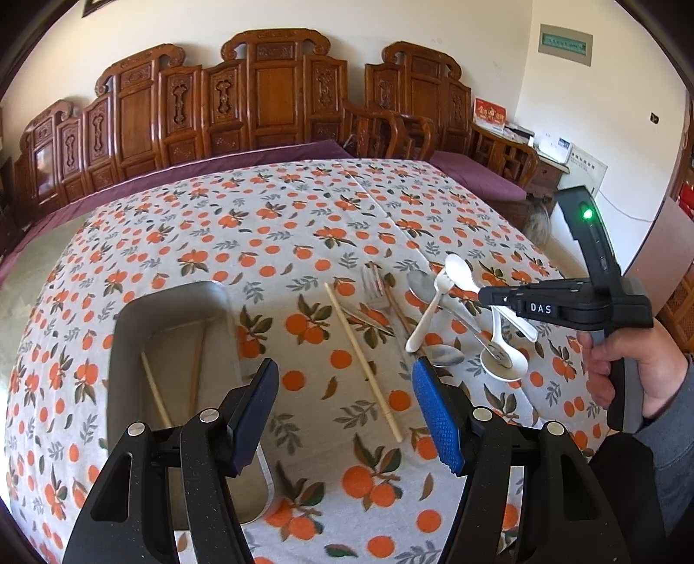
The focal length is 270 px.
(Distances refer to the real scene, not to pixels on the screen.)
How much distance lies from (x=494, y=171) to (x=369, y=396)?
1.480 m

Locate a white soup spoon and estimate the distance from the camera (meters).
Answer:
[505, 366], 0.242 meters

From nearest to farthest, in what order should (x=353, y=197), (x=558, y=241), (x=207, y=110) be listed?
(x=353, y=197) < (x=207, y=110) < (x=558, y=241)

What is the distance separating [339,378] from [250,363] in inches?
3.33

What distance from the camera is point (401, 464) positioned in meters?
0.181

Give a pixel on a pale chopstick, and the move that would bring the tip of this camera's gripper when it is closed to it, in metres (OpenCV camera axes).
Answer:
(364, 360), offset (0.017, 0.027, 0.115)

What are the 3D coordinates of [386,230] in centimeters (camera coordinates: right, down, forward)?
(6.3, -10.3, 41.4)

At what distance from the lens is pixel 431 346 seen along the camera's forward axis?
0.859 ft

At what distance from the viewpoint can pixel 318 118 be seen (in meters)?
1.083

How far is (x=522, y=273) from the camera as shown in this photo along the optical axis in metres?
0.378

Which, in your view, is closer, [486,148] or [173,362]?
[173,362]

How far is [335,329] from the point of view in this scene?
27.2 cm

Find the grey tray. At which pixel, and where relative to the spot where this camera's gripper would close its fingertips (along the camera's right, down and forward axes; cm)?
(173,294), offset (-17.0, -3.6, 9.2)

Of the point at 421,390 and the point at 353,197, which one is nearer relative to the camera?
the point at 421,390

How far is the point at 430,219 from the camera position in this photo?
1.501 ft

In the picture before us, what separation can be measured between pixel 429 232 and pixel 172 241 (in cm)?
42.4

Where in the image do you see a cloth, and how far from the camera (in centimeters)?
[304,216], 42.3 centimeters

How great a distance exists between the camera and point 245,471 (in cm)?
16.5

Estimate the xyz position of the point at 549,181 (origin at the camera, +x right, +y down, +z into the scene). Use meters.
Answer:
(1.271, -0.711, 1.196)

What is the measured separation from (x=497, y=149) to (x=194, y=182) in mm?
1449

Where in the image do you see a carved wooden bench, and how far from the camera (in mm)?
[269, 96], 950 mm

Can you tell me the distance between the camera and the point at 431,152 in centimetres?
79.9
